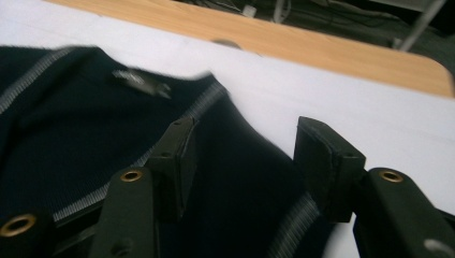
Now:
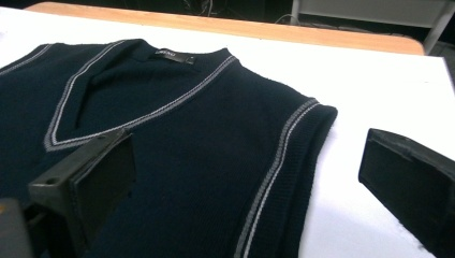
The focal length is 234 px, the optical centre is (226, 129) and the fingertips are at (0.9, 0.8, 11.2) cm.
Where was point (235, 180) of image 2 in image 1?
out of view
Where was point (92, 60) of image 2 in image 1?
[19, 86]
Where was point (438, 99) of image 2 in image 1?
out of view
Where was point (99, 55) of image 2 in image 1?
[30, 76]
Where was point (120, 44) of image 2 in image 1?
[64, 56]
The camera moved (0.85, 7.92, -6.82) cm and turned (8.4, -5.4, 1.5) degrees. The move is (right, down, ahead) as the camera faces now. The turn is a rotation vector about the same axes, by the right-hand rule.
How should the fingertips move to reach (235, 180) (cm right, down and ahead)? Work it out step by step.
Match in image 1: out of view, so can't triangulate
Depth ≈ 17.0 cm
Right of the camera = (x - centre x) × depth / focal length = (235 - 226) × 17.0 / 234 = 0.7 cm
Down from the camera = (y - centre y) × depth / focal length = (180 - 129) × 17.0 / 234 = 3.7 cm
Offset = (right, down, depth) - fingertips = (0.7, 3.7, 17.0) - (0.9, 0.8, 11.2) = (-0.2, 2.9, 5.8) cm
If I closed now, would that point be between the fingertips? no
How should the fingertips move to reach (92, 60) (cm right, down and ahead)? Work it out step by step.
Match in image 1: (19, 86)
Lens distortion: small
Without the rotation = (19, 86) rotated by (-8.4, 5.4, -1.5) degrees = (57, 127)
Disparity in y = 127 - 60 = 67 px
Pixels from centre = 127 - 129 = -2 px
Depth = (focal length × move down - pixels from centre × move ahead) / disparity = (234 × 7.92 - (-2) × (-6.82)) / 67 = (1853.28 - 13.64) / 67 = 1839.64 / 67 = 27.5 cm
Right of the camera ≈ -15.9 cm
Down from the camera ≈ -8.2 cm
Offset = (right, down, depth) - fingertips = (-15.9, -8.2, 27.5) - (0.9, 0.8, 11.2) = (-16.8, -9.0, 16.3) cm
If I closed now, would that point be between the fingertips? no
